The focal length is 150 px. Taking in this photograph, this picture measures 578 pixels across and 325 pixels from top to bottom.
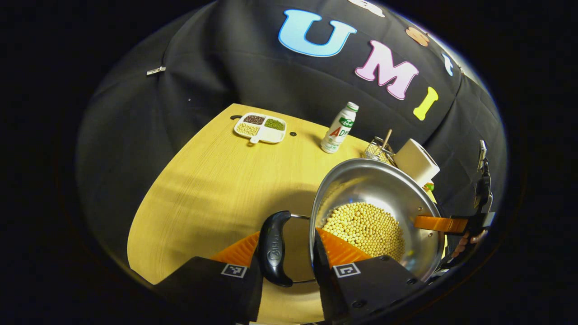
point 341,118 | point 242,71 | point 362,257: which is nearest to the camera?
point 362,257

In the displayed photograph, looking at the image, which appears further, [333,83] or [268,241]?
[333,83]

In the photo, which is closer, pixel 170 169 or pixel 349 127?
pixel 170 169

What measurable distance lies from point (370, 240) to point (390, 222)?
0.247 ft

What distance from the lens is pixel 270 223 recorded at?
114mm

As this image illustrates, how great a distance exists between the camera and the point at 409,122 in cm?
64.9

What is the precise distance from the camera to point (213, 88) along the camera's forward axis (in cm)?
50.9

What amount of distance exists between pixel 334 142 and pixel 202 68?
0.672 meters

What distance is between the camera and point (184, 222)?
7.41 inches

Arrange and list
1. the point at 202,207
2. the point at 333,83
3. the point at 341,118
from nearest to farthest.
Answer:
the point at 202,207 → the point at 341,118 → the point at 333,83

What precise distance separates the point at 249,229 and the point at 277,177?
153mm

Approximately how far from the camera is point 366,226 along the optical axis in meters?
0.196

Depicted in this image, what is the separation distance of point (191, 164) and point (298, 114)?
1.811ft

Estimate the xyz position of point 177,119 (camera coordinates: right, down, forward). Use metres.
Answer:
(-0.587, -0.272, 0.558)

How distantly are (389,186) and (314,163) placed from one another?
0.233m

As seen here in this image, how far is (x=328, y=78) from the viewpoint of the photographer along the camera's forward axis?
1.748 ft

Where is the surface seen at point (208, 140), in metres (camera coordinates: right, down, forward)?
(-0.225, -0.080, 0.354)

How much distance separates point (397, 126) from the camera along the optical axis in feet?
2.230

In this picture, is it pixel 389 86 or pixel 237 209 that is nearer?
pixel 237 209

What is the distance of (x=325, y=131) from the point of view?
607mm

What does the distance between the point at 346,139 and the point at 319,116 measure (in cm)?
19.4

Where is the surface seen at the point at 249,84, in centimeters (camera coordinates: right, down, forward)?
(-17.4, -40.2, 52.6)

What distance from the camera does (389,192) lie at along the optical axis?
0.229m
